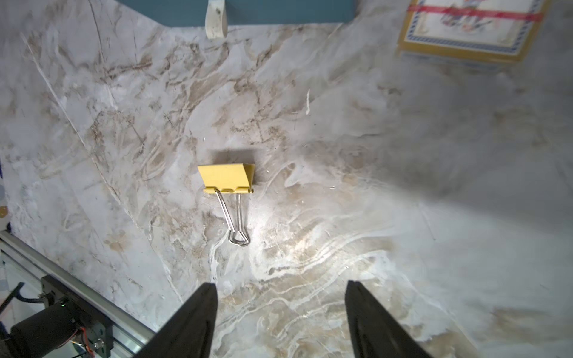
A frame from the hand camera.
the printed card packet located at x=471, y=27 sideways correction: 4 inches to the right.
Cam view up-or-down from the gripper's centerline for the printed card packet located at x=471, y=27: Up.
